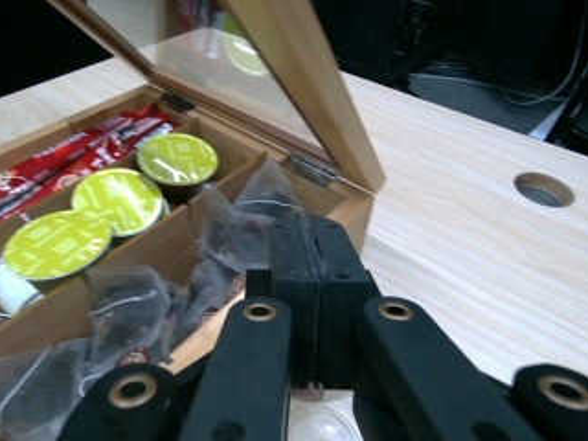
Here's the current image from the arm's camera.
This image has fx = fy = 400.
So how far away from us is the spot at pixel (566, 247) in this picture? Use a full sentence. Looking through the camera, the spot at pixel (566, 247) is about 33.1 centimeters away.
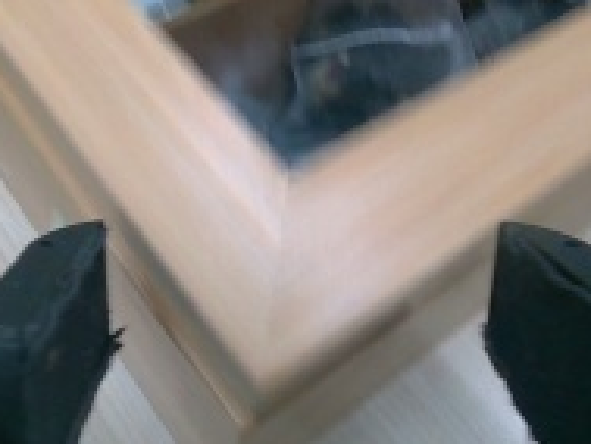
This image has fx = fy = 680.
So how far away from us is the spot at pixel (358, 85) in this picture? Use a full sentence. Looking through the camera, the spot at pixel (358, 85) is about 17.1 centimeters away.
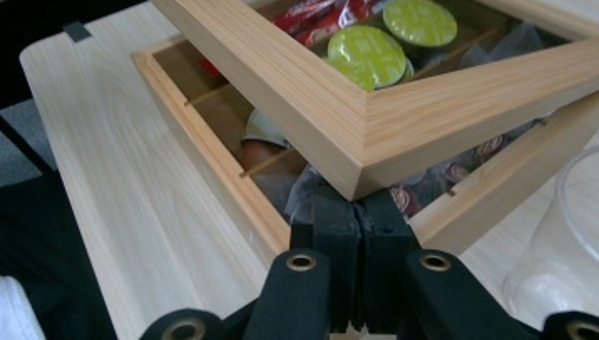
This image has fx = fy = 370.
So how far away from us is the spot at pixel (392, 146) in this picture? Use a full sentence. Looking through the camera, the spot at pixel (392, 146) is about 8.8 centimeters away.
